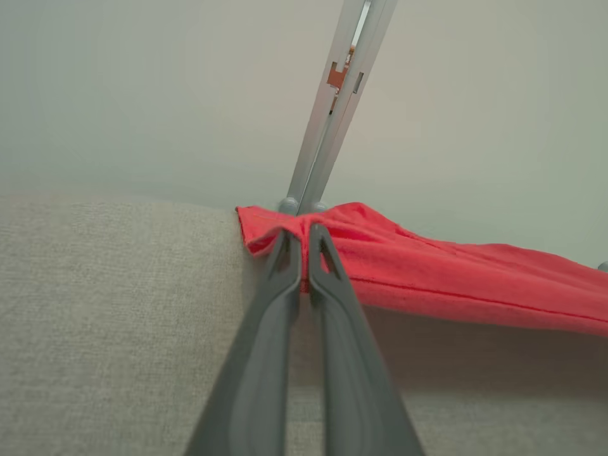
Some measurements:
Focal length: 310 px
Operator: How far back from the lens is pixel (102, 366)?
Robot: 14.6 centimetres.
Operator: More than 29 centimetres between the camera and the slanted metal post @ (332, 113)?
Robot: Yes.
Operator: What depth would a depth sensor at the camera report for pixel (505, 107)?
Robot: 58.3 centimetres.
Operator: From this vantage point, how far off is pixel (476, 104)?
Robot: 57.1 centimetres.
